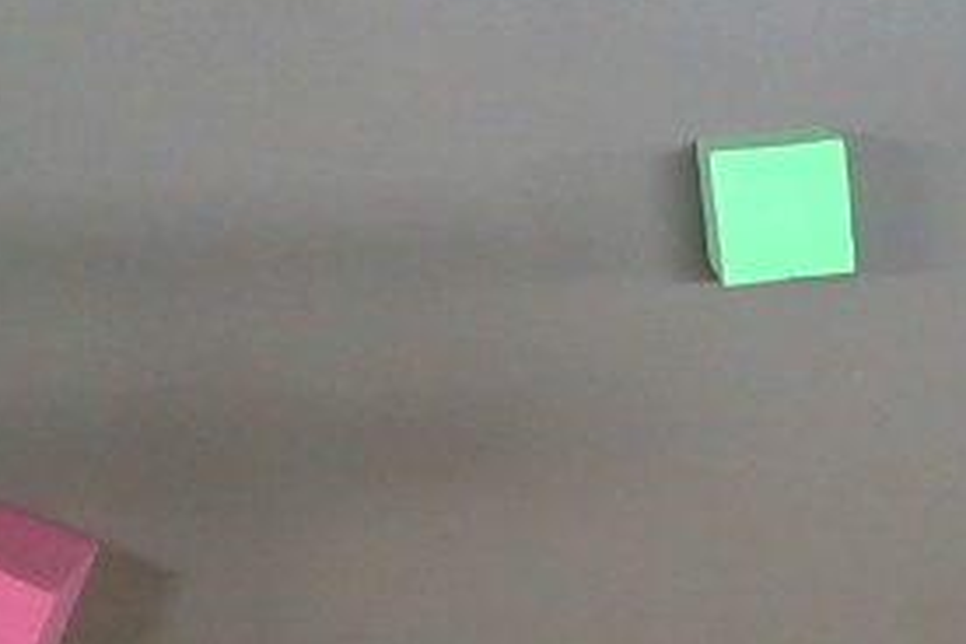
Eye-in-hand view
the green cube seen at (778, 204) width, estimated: 6.4 centimeters
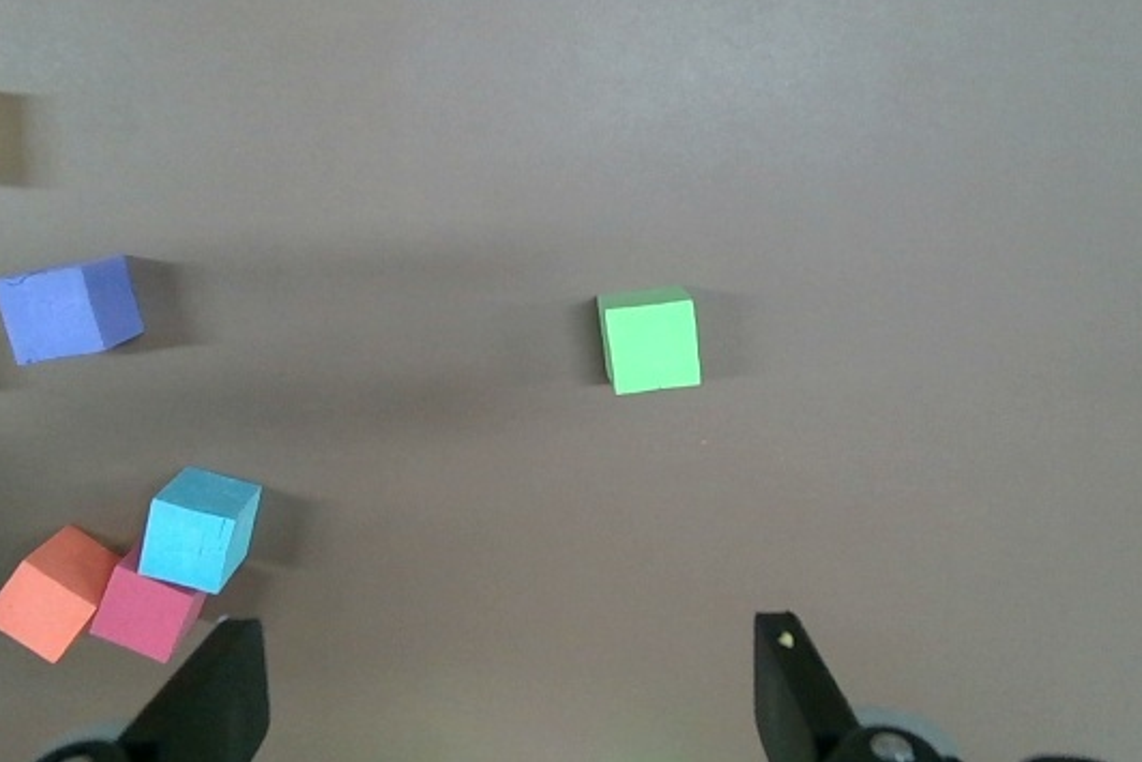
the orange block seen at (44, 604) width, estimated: 6.0 centimeters
